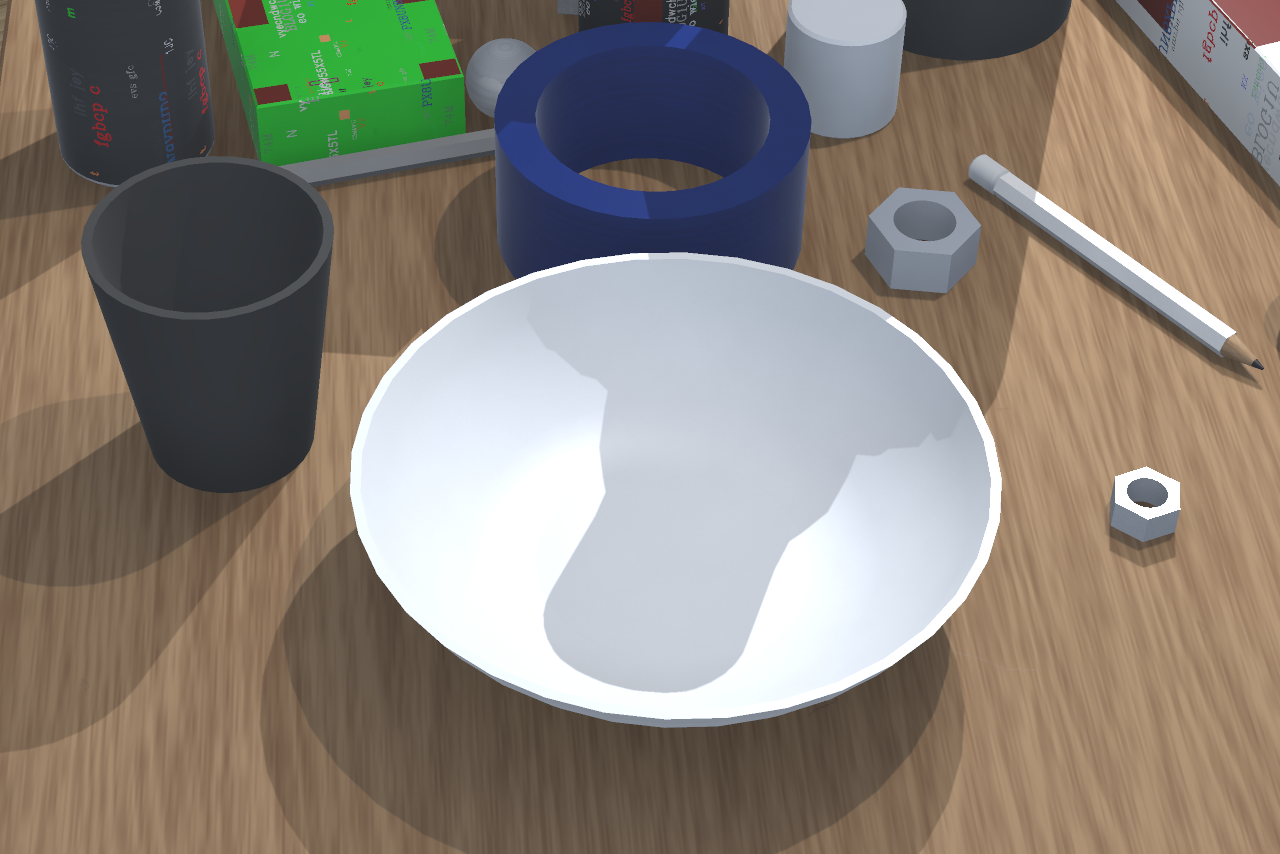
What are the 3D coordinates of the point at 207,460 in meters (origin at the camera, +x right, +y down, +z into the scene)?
(-0.129, 0.010, 0.800)

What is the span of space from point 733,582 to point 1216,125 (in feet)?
0.935

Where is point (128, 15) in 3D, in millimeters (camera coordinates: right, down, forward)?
(-163, -131, 859)

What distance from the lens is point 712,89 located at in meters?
0.902

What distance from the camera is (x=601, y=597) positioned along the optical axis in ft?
2.560

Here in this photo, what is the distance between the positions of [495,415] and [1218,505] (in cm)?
22.1

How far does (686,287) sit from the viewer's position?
32.64 inches

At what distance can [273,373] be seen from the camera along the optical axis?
30.58 inches

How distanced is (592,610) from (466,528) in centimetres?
4.6

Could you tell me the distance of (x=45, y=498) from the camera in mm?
810

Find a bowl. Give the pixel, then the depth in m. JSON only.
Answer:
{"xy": [675, 488], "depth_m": 0.812}

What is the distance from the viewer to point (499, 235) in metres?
0.890

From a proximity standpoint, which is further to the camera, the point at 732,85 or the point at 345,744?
the point at 732,85

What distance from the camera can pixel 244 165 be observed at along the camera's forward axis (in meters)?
0.797

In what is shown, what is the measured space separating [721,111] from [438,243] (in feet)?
0.345

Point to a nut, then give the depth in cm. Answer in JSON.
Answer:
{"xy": [929, 224], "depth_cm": 89.7}

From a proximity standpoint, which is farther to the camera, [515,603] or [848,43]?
[848,43]

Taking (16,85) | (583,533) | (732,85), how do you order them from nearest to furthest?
(583,533), (732,85), (16,85)

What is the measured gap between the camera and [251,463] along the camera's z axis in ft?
2.637
